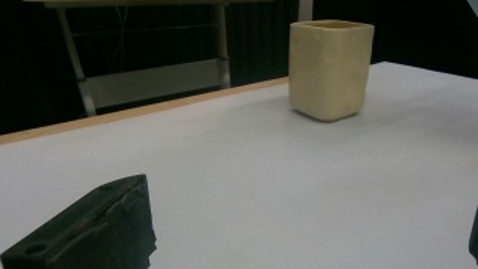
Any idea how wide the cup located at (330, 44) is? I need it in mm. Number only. 97
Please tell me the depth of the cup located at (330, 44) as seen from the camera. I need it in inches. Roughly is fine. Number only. 14
